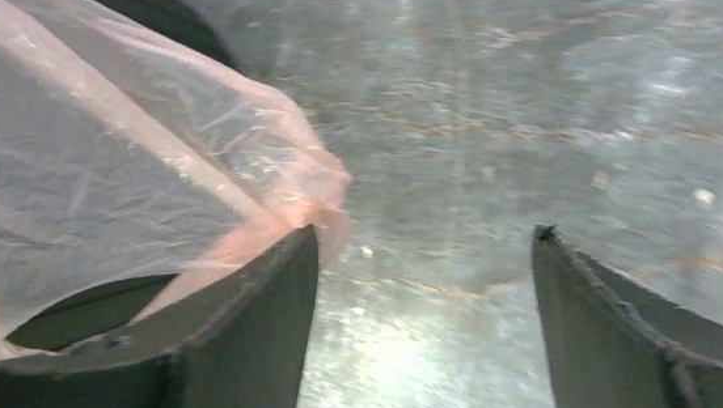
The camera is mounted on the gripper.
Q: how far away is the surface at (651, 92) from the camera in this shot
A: approximately 17.6 cm
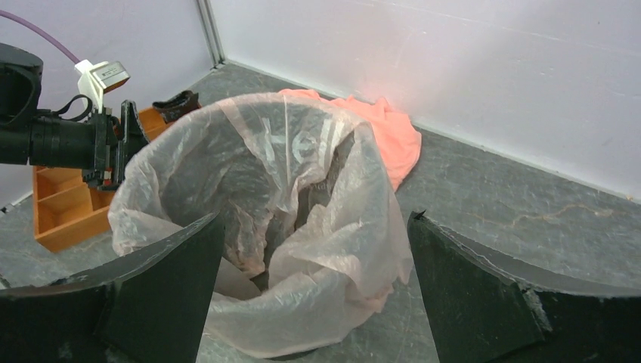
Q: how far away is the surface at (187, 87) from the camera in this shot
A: approximately 96.5 cm
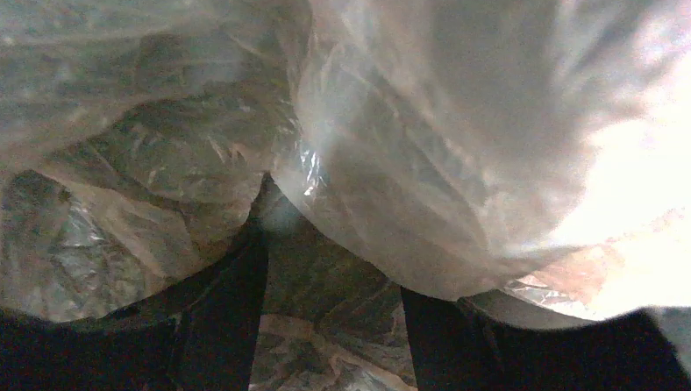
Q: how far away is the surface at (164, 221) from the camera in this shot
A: approximately 9.8 cm
